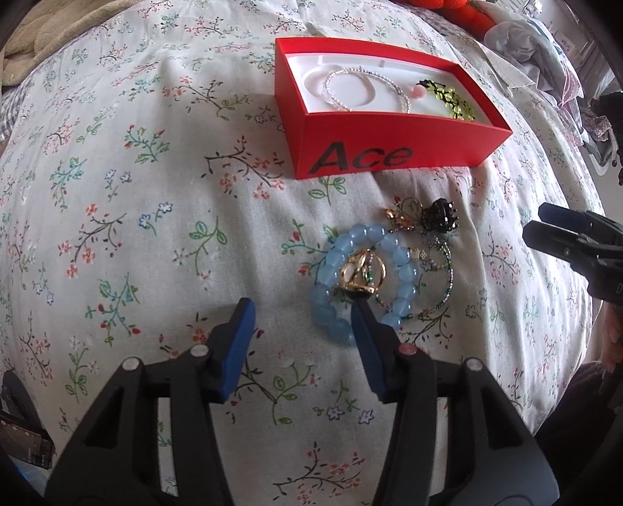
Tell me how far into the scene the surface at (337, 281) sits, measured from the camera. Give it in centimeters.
13.1 centimeters
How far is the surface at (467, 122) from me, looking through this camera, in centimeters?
11.1 centimeters
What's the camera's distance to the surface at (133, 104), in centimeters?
14.7 centimeters
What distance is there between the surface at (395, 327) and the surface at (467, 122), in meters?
0.138 meters
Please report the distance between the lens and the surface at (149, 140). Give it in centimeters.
13.9 centimeters
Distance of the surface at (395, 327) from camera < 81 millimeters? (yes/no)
no
